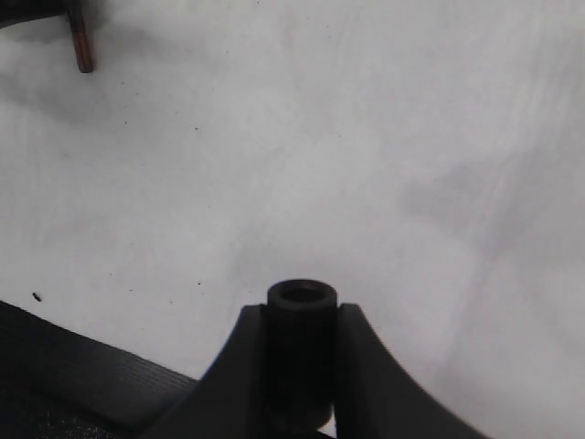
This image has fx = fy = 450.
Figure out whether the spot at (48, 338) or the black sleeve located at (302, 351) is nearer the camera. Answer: The black sleeve located at (302, 351) is in front.
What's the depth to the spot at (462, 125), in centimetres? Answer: 28.9 centimetres or so.
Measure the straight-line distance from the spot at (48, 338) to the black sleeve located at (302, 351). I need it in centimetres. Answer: Approximately 29.3 centimetres.
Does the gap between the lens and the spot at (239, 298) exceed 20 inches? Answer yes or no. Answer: no
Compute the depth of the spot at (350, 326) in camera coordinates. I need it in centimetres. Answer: I'd say 10.0 centimetres.
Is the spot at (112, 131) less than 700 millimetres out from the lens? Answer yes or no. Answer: yes
